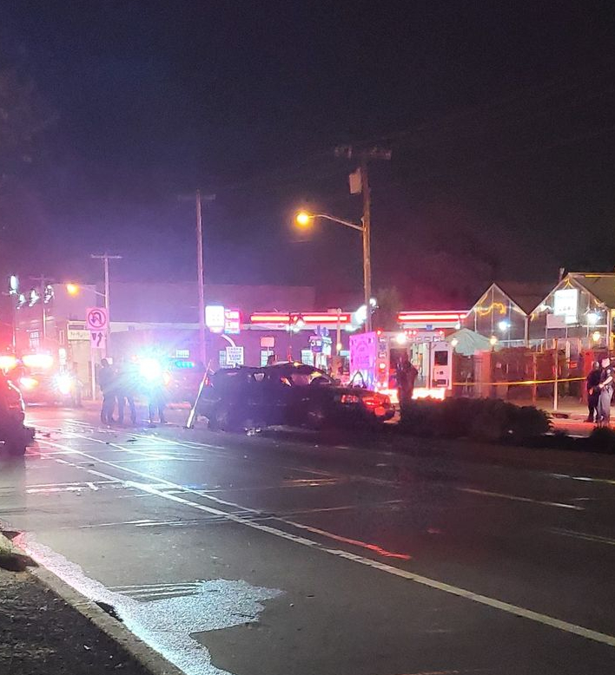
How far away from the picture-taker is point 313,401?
915 inches

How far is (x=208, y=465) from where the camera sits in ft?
54.9

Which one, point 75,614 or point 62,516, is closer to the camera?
point 75,614

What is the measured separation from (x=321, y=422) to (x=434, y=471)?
7.66 m

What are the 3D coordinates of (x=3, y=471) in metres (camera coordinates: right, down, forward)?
(-5.14, 2.27, 16.20)

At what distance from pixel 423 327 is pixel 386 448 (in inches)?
1156

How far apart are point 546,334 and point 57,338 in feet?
102

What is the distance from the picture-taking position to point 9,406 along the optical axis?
18852 mm

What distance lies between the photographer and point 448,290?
249ft

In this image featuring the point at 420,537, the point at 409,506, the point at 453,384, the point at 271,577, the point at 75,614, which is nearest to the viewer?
the point at 75,614

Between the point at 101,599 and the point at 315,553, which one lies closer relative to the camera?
the point at 101,599

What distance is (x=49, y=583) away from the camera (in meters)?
7.46

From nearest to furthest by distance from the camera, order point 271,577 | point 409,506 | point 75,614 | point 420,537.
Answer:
point 75,614, point 271,577, point 420,537, point 409,506

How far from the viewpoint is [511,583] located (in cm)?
799

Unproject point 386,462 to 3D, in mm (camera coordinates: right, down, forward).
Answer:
(1383, 2196, 17085)

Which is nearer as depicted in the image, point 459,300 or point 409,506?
point 409,506

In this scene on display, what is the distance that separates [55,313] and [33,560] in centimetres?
5135

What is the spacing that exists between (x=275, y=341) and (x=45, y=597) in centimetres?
5090

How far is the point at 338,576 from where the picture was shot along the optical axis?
8.35 m

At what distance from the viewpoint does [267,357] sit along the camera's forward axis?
48804 mm

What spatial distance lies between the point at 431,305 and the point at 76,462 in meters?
58.8

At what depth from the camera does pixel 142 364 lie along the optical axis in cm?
2742

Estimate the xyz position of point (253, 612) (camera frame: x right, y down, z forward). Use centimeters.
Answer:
(-41, 208, 730)
